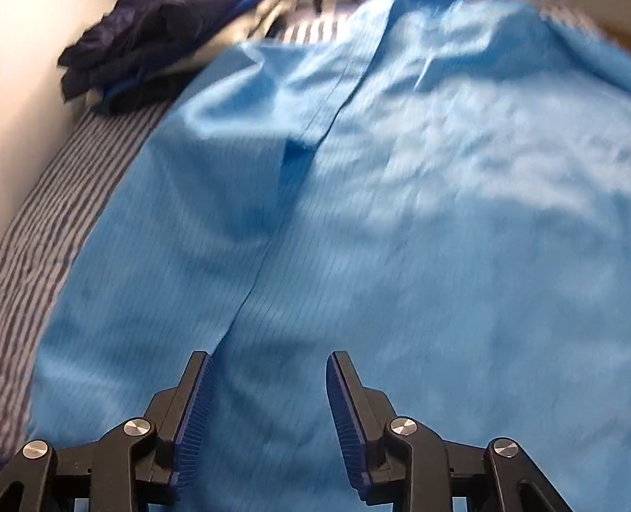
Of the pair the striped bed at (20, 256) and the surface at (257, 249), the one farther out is the striped bed at (20, 256).
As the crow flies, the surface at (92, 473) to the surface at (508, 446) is 3.8in.
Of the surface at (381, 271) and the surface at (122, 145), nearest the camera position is the surface at (381, 271).
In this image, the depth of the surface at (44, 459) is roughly 2.1in.
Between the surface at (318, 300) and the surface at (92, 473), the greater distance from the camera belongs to the surface at (318, 300).
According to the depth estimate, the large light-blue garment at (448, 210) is 9.5in from the camera.
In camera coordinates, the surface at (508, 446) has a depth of 2.6in.
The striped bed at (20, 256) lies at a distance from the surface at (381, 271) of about 18.4in.
